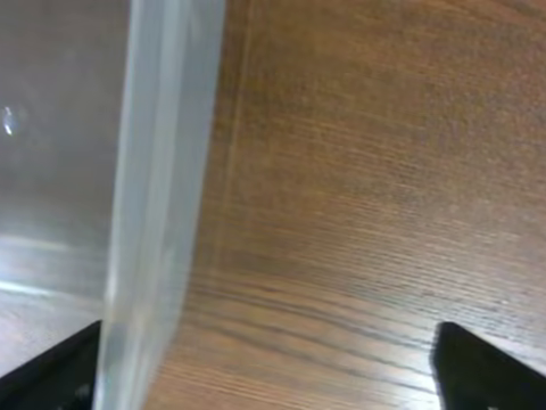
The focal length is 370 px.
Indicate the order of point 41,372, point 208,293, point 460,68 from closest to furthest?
point 41,372, point 460,68, point 208,293

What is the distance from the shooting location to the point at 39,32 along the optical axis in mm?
155

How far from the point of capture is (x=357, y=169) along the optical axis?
16.0 cm

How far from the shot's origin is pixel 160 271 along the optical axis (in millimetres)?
171

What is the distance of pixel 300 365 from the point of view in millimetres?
178

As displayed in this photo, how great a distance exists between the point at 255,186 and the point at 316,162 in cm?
2.9

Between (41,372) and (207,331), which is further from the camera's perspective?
(207,331)

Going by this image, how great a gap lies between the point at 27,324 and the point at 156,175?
3.97 inches

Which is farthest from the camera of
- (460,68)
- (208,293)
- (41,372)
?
(208,293)

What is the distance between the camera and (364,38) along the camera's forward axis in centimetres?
15.0

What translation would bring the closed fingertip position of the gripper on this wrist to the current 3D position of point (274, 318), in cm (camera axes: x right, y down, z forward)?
(0.1, 1.9, 7.9)

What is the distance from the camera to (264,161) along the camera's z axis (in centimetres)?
16.1

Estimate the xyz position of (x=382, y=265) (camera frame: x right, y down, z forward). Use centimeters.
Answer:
(5.0, 2.8, 16.7)

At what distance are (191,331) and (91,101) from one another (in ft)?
0.38

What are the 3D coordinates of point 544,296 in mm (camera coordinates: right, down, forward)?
(123, 42, 167)

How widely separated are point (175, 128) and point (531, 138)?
15.1cm

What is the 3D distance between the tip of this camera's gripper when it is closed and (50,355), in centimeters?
4.9

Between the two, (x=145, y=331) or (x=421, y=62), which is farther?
(x=145, y=331)

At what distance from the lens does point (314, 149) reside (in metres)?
0.16

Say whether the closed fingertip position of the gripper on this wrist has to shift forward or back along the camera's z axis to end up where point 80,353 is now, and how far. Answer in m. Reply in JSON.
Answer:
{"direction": "back", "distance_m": 0.018}

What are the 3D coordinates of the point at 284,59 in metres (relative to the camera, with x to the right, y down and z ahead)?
(0.005, -0.060, 0.153)

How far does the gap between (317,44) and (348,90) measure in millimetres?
22

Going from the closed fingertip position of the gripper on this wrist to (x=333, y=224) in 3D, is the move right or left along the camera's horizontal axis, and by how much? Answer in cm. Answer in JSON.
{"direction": "right", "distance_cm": 2.7}

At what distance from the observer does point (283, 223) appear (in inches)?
6.52

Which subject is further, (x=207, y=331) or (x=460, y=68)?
(x=207, y=331)

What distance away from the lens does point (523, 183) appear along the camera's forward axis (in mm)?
158

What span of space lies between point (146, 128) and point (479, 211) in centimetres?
15.0
